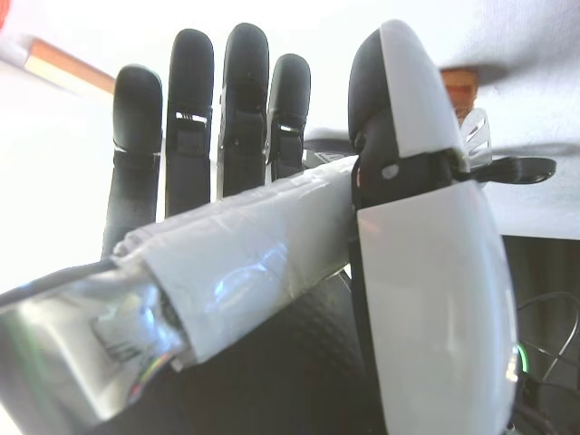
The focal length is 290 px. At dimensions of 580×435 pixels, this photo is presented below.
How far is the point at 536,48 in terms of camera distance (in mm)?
134

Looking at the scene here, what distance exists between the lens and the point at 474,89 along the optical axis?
0.167 m

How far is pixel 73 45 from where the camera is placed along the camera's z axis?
189 millimetres

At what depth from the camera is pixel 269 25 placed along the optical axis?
15.8 cm

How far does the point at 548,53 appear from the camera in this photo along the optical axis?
13.5 centimetres

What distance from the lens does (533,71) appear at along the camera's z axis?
14.8 centimetres
